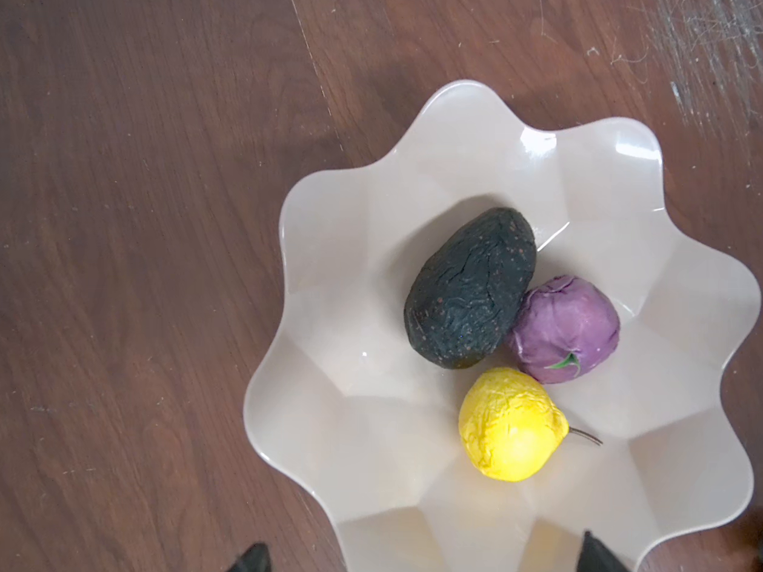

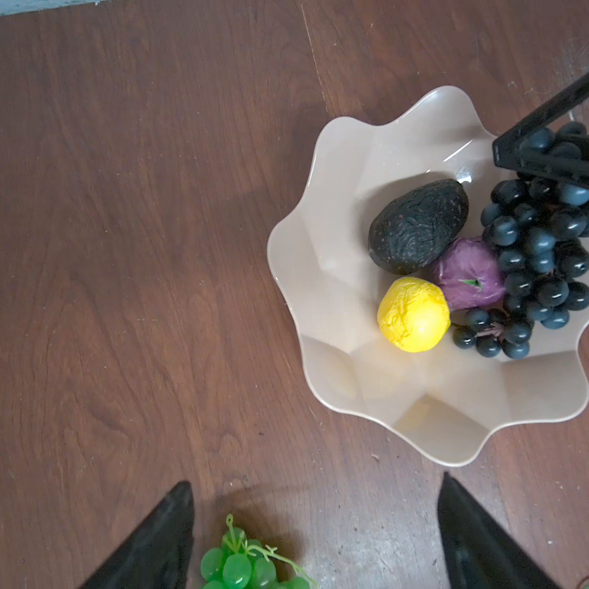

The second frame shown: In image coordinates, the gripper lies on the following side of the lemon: left.
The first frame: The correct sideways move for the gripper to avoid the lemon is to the left.
